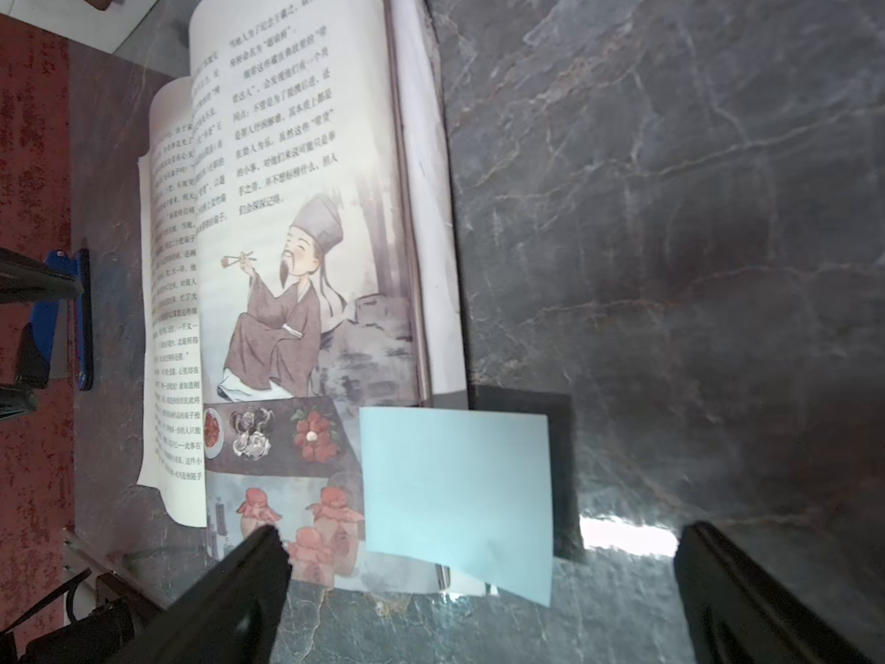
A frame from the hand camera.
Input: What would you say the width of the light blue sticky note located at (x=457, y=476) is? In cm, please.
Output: 5.4
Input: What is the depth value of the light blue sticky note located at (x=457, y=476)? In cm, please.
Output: 15.5
